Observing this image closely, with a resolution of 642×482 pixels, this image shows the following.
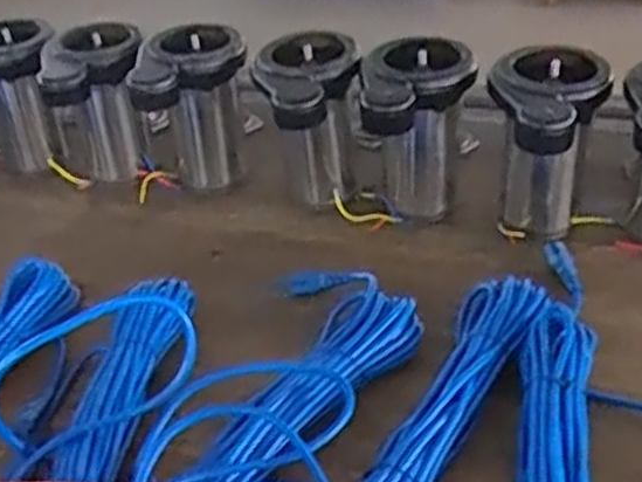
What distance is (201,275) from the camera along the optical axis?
1.014m

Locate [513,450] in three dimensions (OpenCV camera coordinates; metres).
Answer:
(0.157, 0.171, 0.717)

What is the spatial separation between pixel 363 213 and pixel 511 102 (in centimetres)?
25.5

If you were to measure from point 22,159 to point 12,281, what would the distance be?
35.4 cm

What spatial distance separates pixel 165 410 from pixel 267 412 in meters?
0.086

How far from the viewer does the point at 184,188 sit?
111.2 centimetres

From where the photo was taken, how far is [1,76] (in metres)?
1.103

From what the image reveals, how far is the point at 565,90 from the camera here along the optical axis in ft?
2.883

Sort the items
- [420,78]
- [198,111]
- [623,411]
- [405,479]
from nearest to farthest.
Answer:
[405,479] < [623,411] < [420,78] < [198,111]

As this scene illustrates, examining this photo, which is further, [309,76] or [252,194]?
[252,194]

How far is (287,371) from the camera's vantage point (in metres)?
0.769

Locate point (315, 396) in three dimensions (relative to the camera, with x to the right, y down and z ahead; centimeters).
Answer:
(-0.5, 13.3, 75.3)

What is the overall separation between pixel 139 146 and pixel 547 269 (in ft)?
1.753

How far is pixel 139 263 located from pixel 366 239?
0.269 m

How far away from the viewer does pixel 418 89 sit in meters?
0.933

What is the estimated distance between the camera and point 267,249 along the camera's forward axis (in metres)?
1.031

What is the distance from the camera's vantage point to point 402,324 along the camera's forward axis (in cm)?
83.7

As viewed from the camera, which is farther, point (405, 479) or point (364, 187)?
point (364, 187)

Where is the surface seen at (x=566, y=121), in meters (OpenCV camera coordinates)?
(0.232, -0.113, 0.833)

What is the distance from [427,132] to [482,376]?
321 mm

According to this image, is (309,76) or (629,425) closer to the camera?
(629,425)

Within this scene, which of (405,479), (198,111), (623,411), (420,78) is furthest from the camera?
(198,111)

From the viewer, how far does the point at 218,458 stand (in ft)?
2.342
